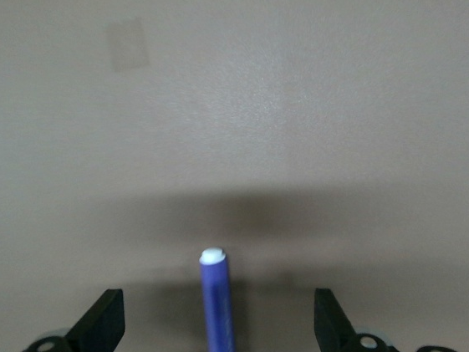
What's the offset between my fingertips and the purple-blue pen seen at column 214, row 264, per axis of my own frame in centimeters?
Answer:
To get to the purple-blue pen: 0.5cm to the left, 0.7cm up and 2.7cm forward.
